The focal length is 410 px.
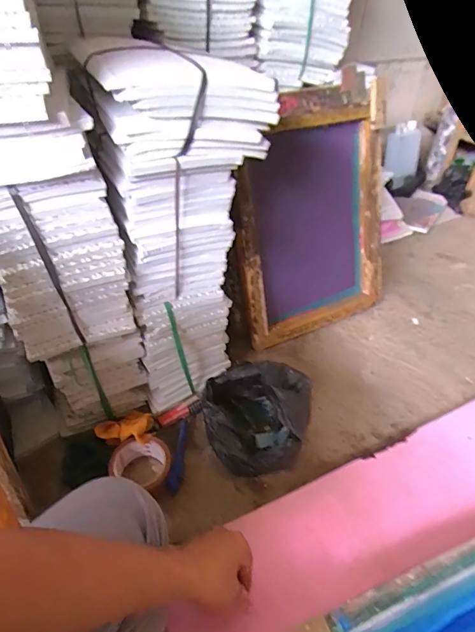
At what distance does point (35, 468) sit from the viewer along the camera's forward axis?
67.8cm

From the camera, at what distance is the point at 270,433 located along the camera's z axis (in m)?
0.671

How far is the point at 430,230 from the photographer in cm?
119.1

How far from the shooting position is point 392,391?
0.816 m

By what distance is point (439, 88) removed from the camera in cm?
123.0

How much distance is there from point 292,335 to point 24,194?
1.937 ft

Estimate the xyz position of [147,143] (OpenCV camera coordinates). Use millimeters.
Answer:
(-106, -203, 477)

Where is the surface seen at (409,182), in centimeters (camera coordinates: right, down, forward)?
(53.4, -41.5, 126.4)

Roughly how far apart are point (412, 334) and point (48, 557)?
0.819 metres

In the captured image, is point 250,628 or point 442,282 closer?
point 250,628

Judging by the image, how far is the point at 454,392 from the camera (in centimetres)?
81.1

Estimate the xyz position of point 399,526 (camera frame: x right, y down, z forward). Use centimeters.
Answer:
(24.4, 31.7, 61.2)

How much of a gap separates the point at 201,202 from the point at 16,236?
241 millimetres

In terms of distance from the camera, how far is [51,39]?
569 mm

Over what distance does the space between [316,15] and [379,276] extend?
53.2 cm

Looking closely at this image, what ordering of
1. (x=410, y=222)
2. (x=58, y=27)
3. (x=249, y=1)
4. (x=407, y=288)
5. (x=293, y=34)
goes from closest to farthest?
1. (x=58, y=27)
2. (x=249, y=1)
3. (x=293, y=34)
4. (x=407, y=288)
5. (x=410, y=222)

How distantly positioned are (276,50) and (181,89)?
0.404m

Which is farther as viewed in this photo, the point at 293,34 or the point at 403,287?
the point at 403,287

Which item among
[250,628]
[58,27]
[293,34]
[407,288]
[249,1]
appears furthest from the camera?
[407,288]

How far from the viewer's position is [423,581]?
1.688 feet

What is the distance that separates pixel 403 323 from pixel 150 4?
0.780 meters

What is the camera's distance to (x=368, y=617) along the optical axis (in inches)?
19.41
